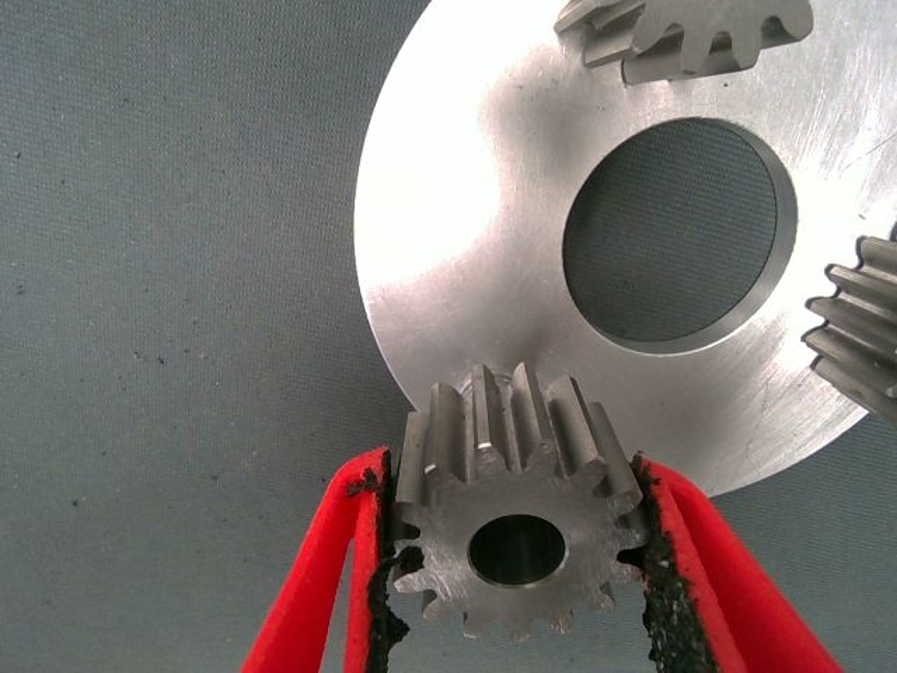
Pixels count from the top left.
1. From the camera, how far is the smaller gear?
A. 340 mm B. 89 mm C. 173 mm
B.
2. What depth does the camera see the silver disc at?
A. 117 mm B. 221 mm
A.
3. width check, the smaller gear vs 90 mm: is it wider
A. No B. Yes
A.
